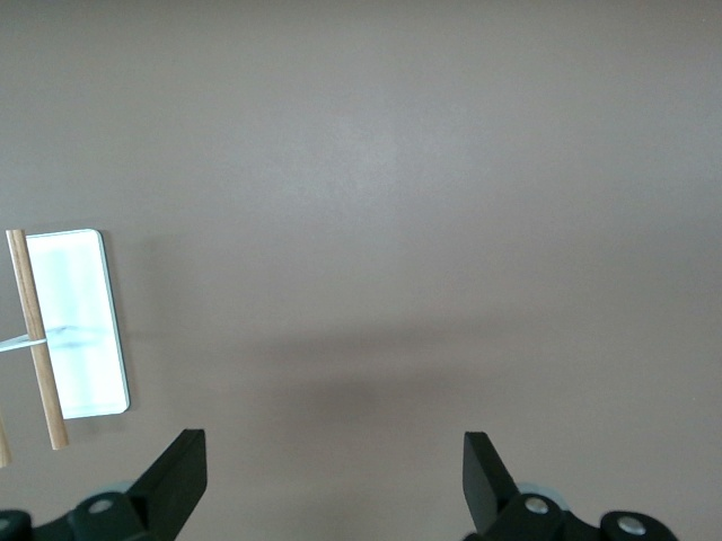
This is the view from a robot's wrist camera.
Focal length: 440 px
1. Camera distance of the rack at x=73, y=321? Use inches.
Around 21.9 in.
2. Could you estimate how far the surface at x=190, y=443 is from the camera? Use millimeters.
The camera is 137 mm from the surface at x=190, y=443.
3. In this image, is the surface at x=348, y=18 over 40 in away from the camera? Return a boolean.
false
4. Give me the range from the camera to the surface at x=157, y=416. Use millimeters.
572 mm from the camera.
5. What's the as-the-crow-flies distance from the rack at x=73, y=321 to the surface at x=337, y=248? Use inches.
Roughly 13.8 in.
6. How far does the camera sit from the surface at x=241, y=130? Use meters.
Approximately 0.530 m.
